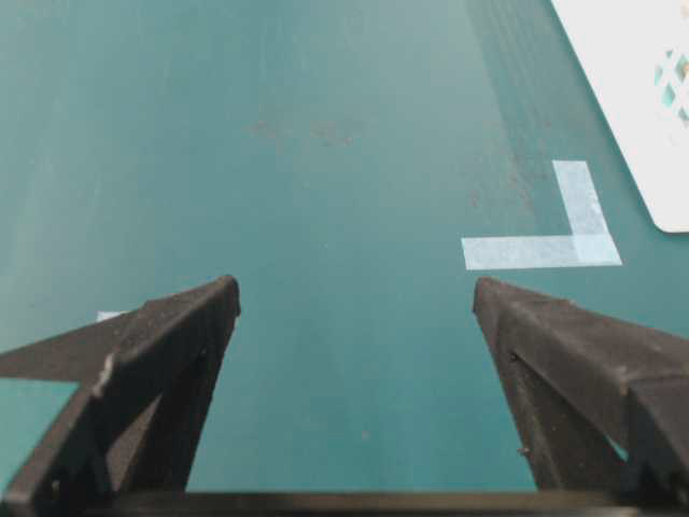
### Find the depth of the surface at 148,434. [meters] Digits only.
0.123

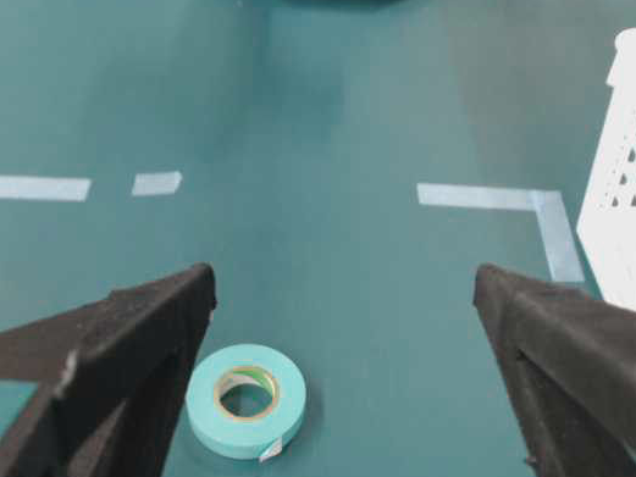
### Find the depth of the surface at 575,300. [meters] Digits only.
0.122

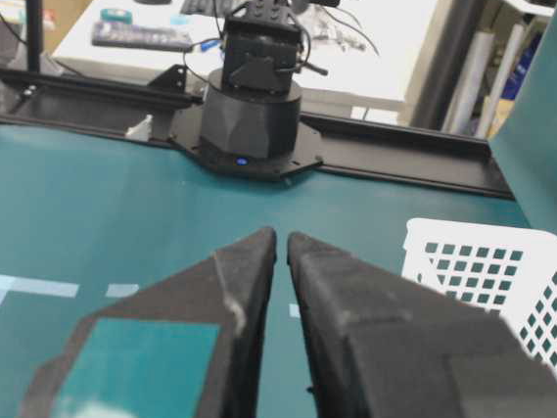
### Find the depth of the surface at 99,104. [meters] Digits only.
0.909

